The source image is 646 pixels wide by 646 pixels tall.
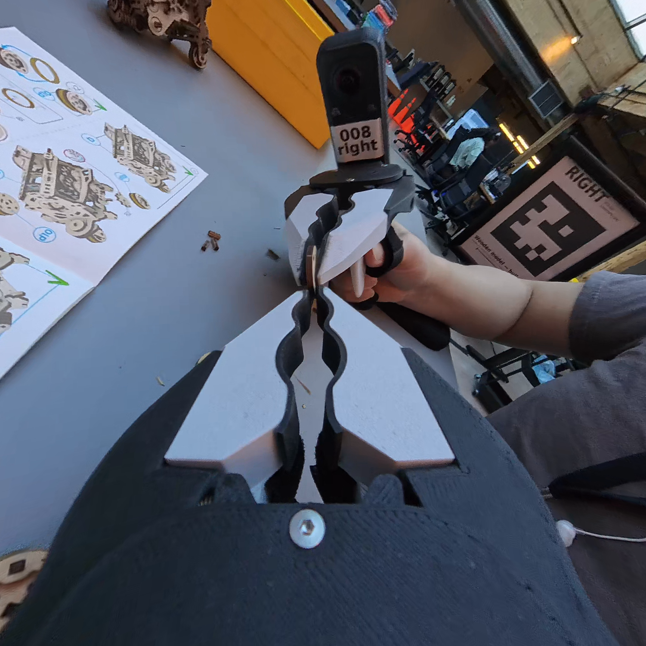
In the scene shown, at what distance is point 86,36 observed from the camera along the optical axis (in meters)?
0.24

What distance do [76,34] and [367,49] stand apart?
9.23 inches

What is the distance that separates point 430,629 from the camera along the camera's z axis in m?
0.04

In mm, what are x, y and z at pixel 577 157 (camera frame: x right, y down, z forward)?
(519, -337, 622)

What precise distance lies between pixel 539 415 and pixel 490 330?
119 millimetres

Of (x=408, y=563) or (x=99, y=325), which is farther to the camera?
(x=99, y=325)

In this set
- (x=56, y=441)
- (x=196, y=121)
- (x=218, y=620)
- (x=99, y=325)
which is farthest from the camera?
(x=196, y=121)

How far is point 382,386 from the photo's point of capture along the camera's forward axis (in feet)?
0.27

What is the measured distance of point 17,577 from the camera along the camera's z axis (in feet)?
0.27

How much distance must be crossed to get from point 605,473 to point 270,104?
1.824 ft

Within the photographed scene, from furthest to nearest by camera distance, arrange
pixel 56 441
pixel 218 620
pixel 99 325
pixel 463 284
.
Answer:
pixel 463 284 > pixel 99 325 > pixel 56 441 > pixel 218 620

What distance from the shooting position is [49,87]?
0.19m

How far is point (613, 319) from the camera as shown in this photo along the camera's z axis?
33.2 centimetres

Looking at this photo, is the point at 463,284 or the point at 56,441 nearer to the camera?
the point at 56,441

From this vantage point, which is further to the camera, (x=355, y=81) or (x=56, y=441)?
(x=355, y=81)

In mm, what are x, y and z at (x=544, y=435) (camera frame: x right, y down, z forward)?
(207, 105, 288)

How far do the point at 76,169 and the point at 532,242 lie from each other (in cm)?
84.2

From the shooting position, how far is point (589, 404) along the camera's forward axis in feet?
0.92

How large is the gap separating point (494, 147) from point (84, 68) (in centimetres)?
586.7

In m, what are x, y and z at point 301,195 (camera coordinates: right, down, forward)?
(-0.016, -0.094, 0.221)

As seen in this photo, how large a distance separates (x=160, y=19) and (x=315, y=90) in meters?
0.20

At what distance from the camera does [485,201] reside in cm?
352.7

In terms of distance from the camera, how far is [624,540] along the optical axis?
0.21 m
